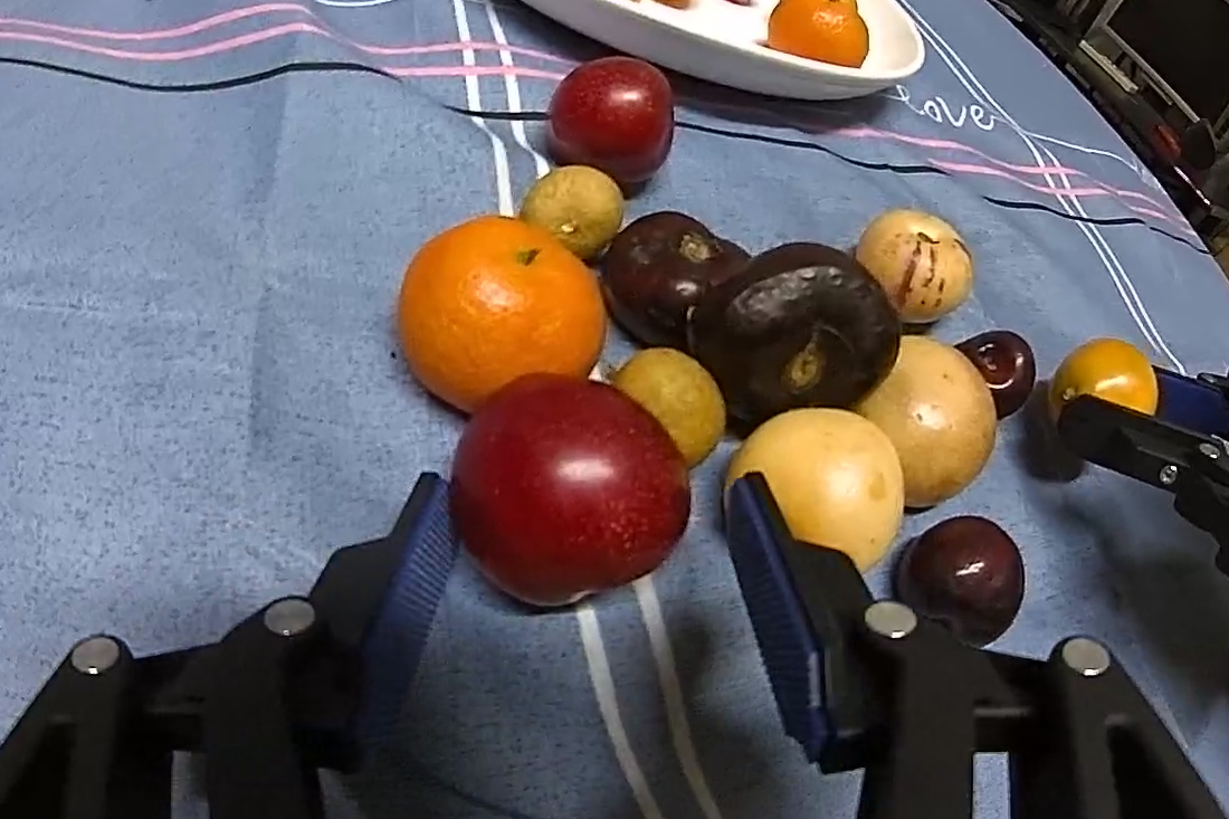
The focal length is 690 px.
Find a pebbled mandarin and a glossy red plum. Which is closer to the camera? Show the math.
Pebbled mandarin: at (499, 310), depth ≈ 13.0 cm
Glossy red plum: at (572, 488), depth ≈ 10.5 cm
Comparison: 10.5 < 13.0
Closer: glossy red plum
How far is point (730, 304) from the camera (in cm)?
14.2
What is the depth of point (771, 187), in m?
0.234
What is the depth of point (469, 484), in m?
0.111
